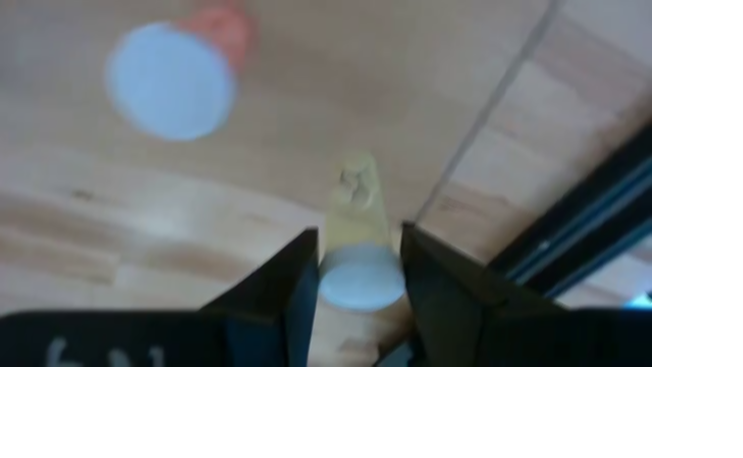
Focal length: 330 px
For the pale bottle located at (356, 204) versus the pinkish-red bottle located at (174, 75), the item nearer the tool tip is the pale bottle.
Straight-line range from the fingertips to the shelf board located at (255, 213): 153 mm.
